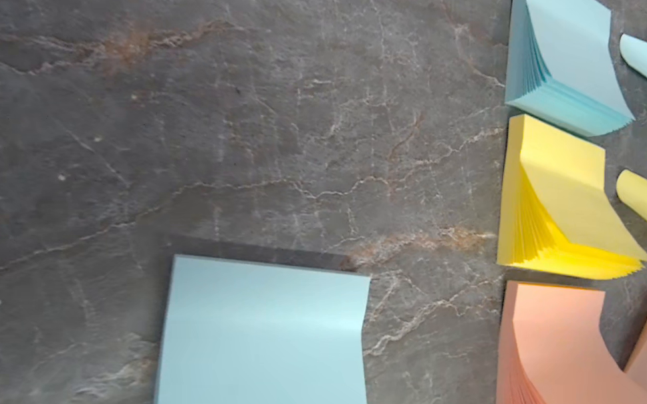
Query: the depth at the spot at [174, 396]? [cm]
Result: Roughly 15.8 centimetres
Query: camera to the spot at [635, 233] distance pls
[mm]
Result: Roughly 293 millimetres
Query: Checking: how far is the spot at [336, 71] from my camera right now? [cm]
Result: Roughly 19.9 centimetres
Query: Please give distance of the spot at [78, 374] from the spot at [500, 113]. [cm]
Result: Roughly 22.0 centimetres
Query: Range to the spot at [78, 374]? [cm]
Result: Roughly 15.1 centimetres
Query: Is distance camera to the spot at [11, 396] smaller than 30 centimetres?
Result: Yes
